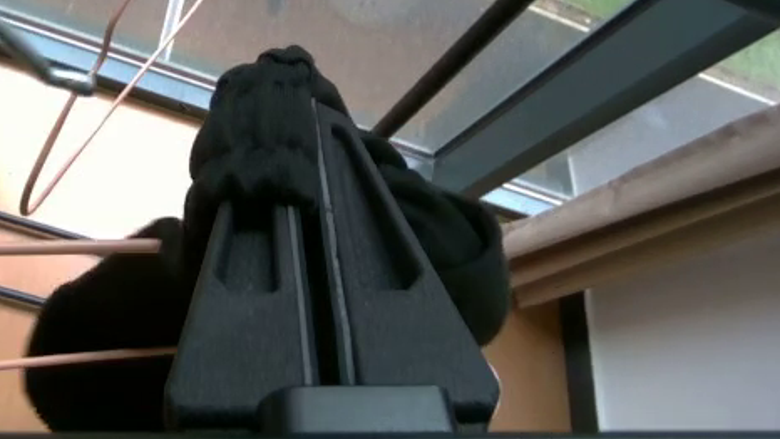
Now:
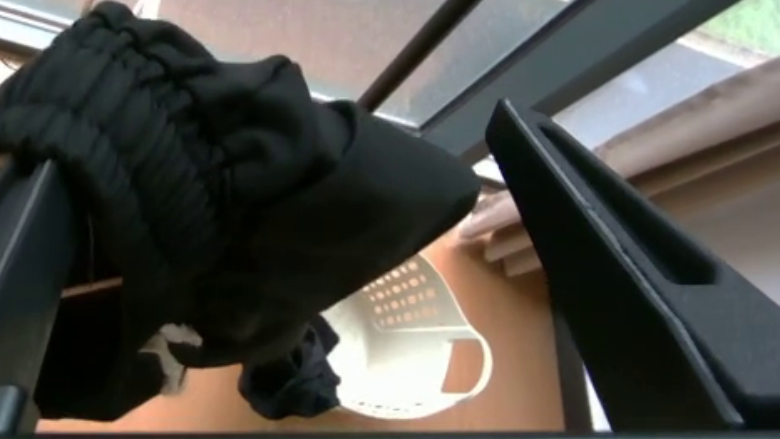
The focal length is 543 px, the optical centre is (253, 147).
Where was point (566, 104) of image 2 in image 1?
[584, 135]
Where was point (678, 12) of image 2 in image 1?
[694, 50]
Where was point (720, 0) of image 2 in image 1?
[739, 38]
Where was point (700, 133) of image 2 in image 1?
[718, 169]
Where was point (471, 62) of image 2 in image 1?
[487, 91]
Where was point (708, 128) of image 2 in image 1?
[727, 165]
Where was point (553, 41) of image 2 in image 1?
[570, 72]
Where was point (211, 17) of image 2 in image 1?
[232, 38]
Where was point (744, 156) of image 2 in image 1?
[763, 195]
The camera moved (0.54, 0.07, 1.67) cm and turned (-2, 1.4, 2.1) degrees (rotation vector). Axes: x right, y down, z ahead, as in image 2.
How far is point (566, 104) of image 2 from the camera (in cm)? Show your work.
In image 1: (584, 135)
Lens distortion: small
With the camera's turn undone = (584, 135) rotated by (2, -1.4, -2.1) degrees = (566, 105)
Parallax in y = 105 - 104 = 1 px, too small to triangulate
Depth ≈ 118.3 cm
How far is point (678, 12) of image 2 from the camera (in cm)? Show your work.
In image 1: (694, 50)
Lens distortion: too large to triangulate
Depth ≈ 93.3 cm
